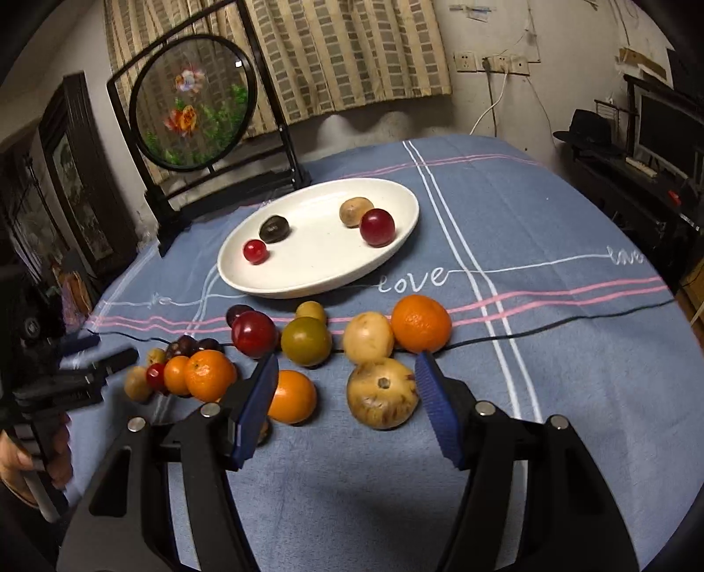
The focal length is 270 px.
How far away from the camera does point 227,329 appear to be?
0.260m

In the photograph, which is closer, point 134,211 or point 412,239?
point 412,239

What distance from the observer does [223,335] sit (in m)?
0.256

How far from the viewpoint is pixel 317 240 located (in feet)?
1.110

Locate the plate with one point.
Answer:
[317,269]

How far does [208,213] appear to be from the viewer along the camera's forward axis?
0.577 metres

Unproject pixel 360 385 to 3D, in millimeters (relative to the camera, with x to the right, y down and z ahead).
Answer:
(7, 58, 152)

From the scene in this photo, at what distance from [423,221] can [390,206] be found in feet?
0.179

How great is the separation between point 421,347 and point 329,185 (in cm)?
32.0

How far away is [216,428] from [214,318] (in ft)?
0.790

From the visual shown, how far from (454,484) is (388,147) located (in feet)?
1.961

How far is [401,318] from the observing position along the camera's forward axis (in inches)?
7.01

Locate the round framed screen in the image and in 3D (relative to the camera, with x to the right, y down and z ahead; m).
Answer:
[193,104], at (-0.295, -0.351, 0.365)

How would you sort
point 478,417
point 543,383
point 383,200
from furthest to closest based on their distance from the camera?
point 383,200 > point 543,383 > point 478,417

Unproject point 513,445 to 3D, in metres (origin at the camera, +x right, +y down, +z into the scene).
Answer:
(0.045, 0.043, 0.055)

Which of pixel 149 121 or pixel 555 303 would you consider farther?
pixel 149 121

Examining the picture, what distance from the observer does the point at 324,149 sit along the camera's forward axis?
104.2 cm

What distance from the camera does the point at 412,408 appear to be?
14.6 cm

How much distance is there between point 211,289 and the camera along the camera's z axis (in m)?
0.320
